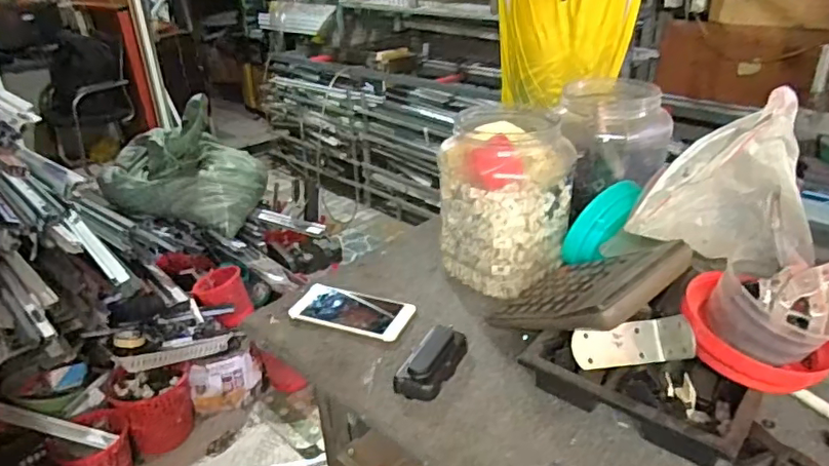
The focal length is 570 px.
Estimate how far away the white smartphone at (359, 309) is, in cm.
75.0
